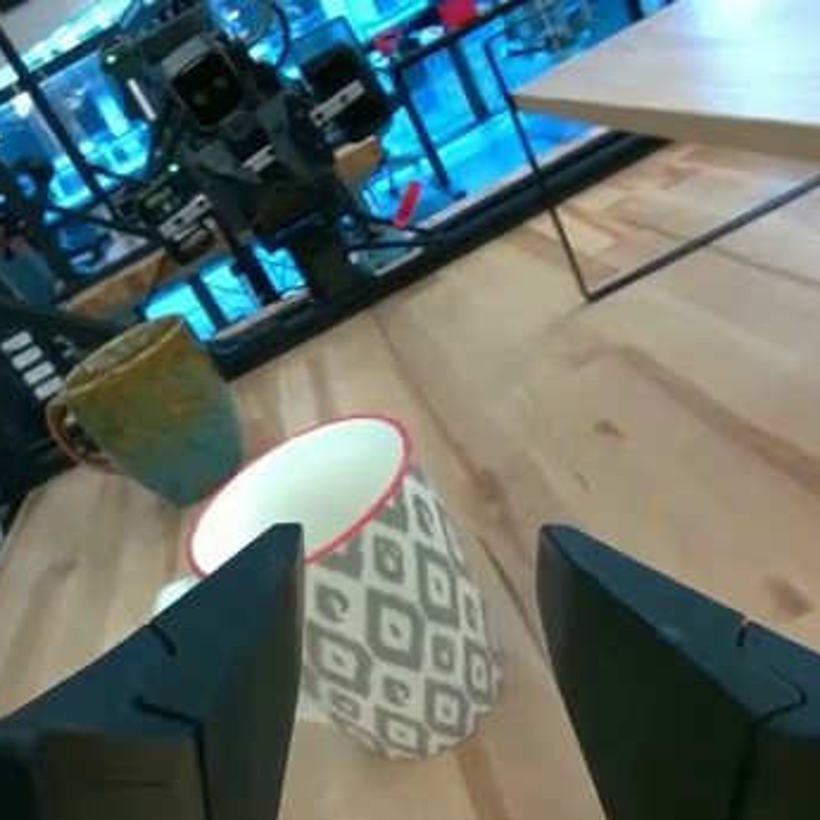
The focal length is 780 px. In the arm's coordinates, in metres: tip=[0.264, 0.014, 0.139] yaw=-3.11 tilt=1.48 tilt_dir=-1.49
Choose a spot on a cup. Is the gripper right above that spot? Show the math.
Cup: pixel (400, 654)
Going straight down, the gripper lands: below the picture
Offset right in the picture ≈ -0.051 m
Offset up in the picture ≈ 0.102 m
Picture right, in the arm's axes = (cos(yaw), sin(yaw)) = (cos(-3.11), sin(-3.11)) = (-1.000, -0.032)
Picture up, in the arm's axes = (-sin(yaw), cos(yaw)) = (0.032, -1.000)
Move = offset right × picture right + offset up × picture up = -0.051 × (-1.000, -0.032) + 0.102 × (0.032, -1.000) = (0.054, -0.100) m
New position = tip + move = (0.264, 0.014) + (0.054, -0.100) = (0.318, -0.086) m
Distance to move = √(0.054² + (-0.100)²) = 0.114 m
Lined up (within 0.02 m)? 0.114 ≥ 0.02, so no
